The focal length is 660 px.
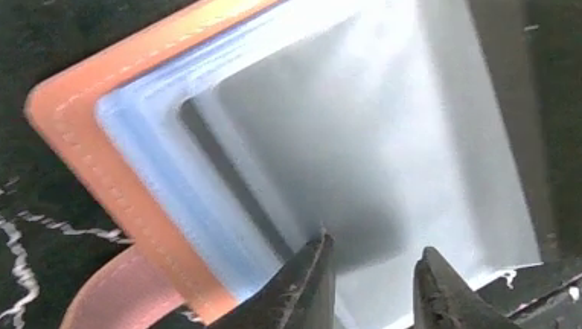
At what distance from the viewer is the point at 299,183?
13.9 cm

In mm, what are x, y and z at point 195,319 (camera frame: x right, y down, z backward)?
(-23, 38, -166)

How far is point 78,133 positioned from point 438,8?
0.231 feet

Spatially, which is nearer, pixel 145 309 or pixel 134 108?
pixel 134 108

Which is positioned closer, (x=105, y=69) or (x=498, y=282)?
(x=105, y=69)

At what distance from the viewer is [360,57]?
12.5 centimetres

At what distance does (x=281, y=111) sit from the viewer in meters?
0.128

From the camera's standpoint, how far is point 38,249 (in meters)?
0.143

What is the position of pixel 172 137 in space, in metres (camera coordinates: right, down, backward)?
(-0.022, -0.005, -0.128)

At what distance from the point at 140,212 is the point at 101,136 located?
0.063ft

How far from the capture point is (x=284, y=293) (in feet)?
0.355

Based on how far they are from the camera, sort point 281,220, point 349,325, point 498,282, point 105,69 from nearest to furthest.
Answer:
point 105,69 → point 281,220 → point 349,325 → point 498,282

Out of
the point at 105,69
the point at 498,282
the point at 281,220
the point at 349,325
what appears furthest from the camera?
the point at 498,282

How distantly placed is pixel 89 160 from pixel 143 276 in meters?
0.033

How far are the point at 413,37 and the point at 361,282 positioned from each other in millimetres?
63

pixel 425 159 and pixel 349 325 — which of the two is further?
pixel 349 325

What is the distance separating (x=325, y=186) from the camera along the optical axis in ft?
0.461

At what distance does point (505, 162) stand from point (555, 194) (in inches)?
0.63

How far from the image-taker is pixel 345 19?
12.1cm

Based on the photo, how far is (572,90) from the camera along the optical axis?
133 mm

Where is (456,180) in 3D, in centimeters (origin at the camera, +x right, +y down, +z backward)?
(3.8, 0.4, -14.7)

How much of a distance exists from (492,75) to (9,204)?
3.93 inches

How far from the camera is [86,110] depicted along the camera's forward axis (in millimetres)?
124
